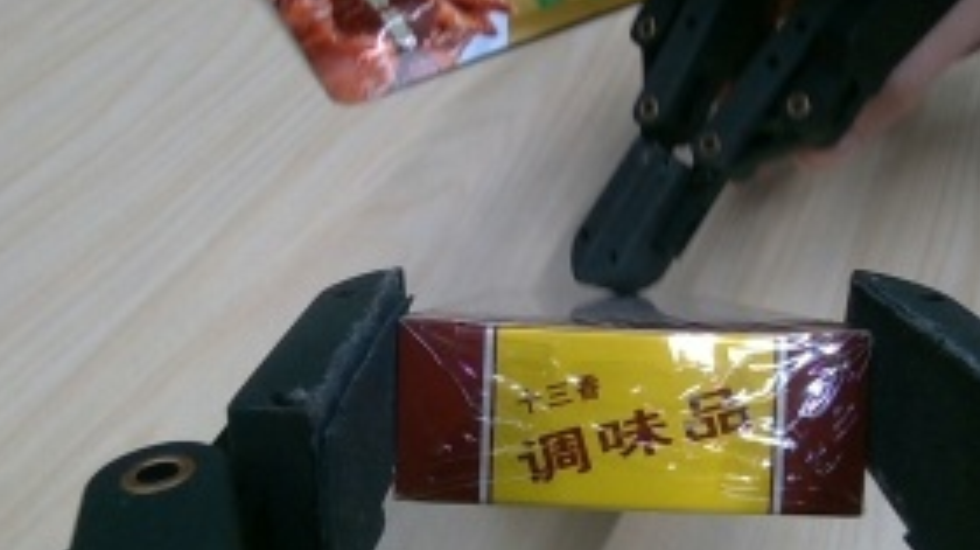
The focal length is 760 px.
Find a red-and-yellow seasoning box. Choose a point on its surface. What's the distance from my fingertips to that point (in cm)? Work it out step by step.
Where the fingertips would meet: at (625, 327), depth: about 11.4 cm
Red-and-yellow seasoning box: at (568, 415), depth: about 8.7 cm
Ahead = object depth - fingertip depth = 8.7 - 11.4 = -2.7 cm
Right of the fingertips: about -0.9 cm
Down from the fingertips: about 0.8 cm
Straight-line distance = sqrt(ahead^2 + right^2 + down^2) = sqrt((-2.7)^2 + (-0.9)^2 + 0.8^2) = 3.0 cm
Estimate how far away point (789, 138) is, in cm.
17.8
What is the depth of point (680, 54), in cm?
19.0
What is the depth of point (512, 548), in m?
0.184
